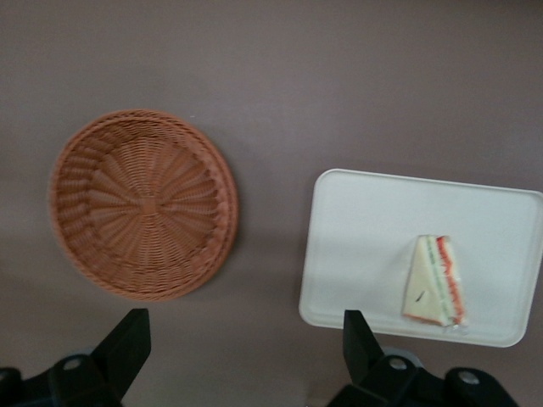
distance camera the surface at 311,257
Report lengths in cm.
The camera is 54.8 cm from the surface at 311,257.

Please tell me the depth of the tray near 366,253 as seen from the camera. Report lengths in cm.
Maybe 54.4 cm.

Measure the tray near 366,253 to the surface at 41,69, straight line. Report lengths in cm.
Straight line: 60.7 cm.

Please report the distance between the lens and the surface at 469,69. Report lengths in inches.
It's roughly 19.8 in from the lens.

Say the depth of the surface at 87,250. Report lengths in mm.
It's 532 mm away.

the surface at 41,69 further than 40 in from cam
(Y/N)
N.

